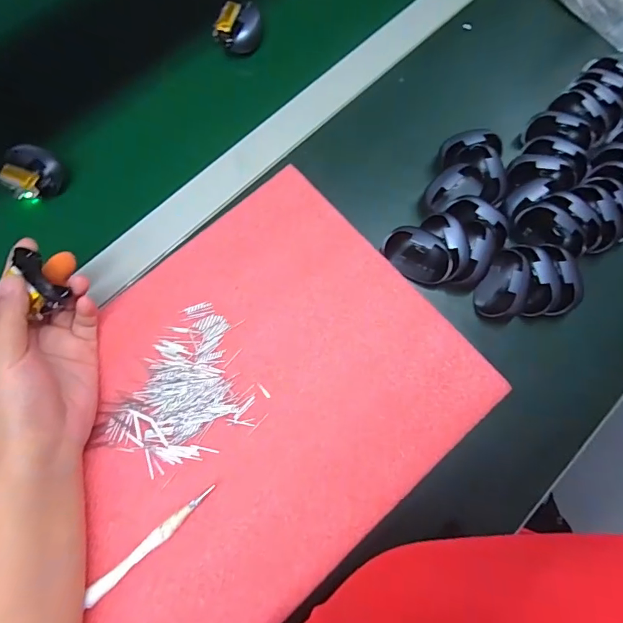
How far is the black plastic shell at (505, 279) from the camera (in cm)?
35.8
